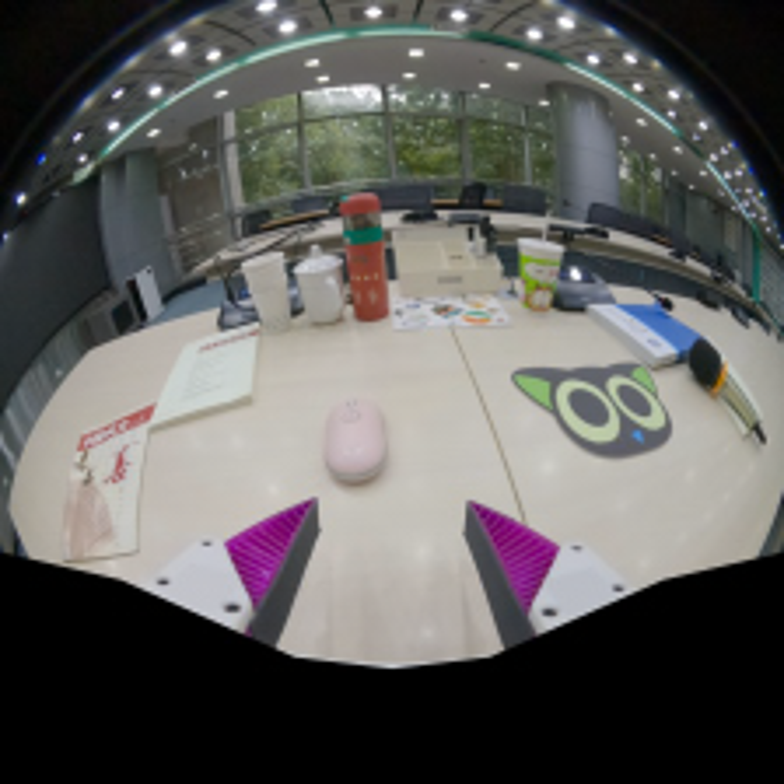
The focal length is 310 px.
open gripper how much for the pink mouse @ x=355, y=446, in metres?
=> About 0.052 metres, judging by the image.
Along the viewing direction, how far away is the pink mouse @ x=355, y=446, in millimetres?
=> That's 270 millimetres.
